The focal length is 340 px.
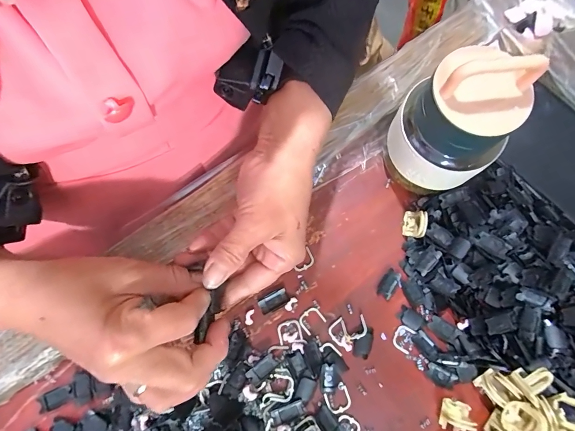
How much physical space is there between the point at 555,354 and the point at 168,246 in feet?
0.987

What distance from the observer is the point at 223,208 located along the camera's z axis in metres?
0.285

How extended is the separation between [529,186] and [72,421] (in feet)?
1.311

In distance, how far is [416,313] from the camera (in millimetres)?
272

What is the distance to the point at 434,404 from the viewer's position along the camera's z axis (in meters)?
0.256

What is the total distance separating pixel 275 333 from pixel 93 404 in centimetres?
14.4

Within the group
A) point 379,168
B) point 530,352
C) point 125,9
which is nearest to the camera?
point 125,9

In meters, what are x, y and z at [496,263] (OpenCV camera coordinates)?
(0.160, 0.037, 0.251)

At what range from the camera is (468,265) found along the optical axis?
10.12 inches

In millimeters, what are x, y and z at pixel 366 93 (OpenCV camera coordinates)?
(71, -109, 302)

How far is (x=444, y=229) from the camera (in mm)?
269

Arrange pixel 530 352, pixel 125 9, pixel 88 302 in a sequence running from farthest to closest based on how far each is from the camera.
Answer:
pixel 530 352
pixel 88 302
pixel 125 9

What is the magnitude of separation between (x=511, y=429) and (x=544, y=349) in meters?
0.061

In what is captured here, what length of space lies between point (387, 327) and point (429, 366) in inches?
1.66

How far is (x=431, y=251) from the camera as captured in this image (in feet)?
0.885

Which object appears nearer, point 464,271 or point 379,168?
point 464,271

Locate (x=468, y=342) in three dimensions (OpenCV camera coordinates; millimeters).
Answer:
(141, 99, 256)

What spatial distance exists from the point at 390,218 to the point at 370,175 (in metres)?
0.042

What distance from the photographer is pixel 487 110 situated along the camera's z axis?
193mm

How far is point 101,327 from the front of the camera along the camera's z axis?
0.610ft

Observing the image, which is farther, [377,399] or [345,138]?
[345,138]

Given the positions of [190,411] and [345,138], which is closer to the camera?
[190,411]

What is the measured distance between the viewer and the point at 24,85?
0.529ft
